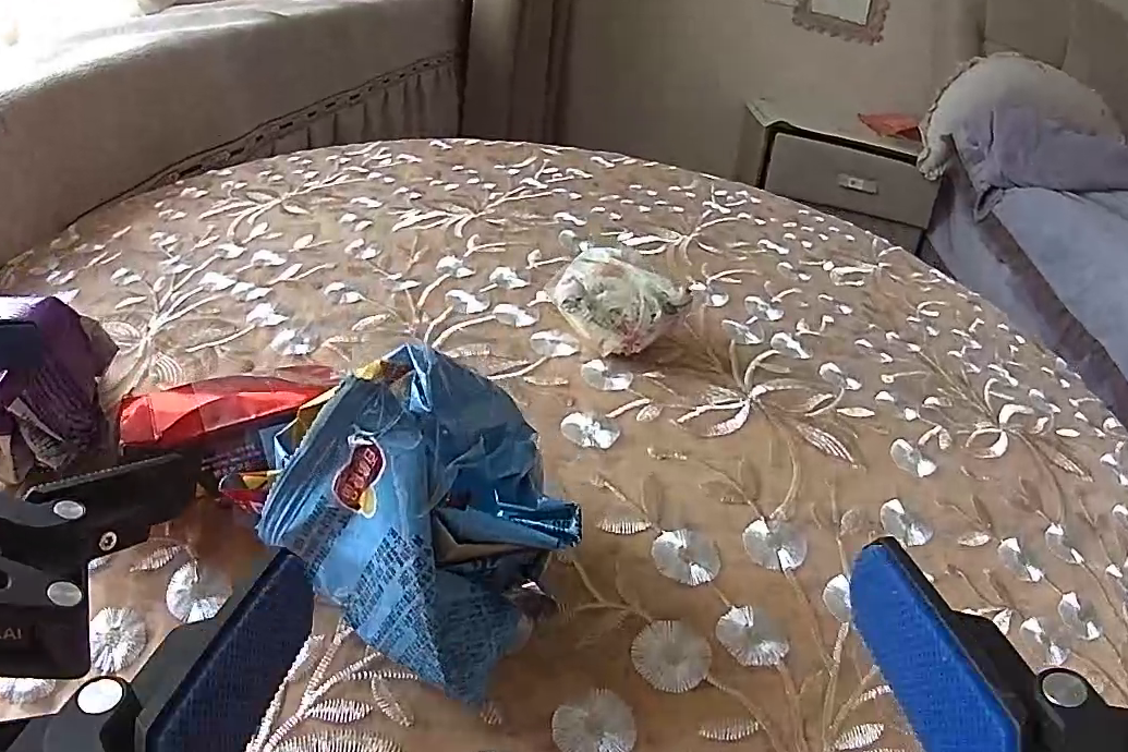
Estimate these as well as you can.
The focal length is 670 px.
the crumpled white paper ball grip opening - 5.5 cm
camera-to-round desk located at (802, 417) distance - 29.7 cm
larger camera distance the blue snack bag or the crumpled white paper ball - the crumpled white paper ball
d(the blue snack bag located at (421, 516), the round desk located at (802, 417)) - 20.5 cm
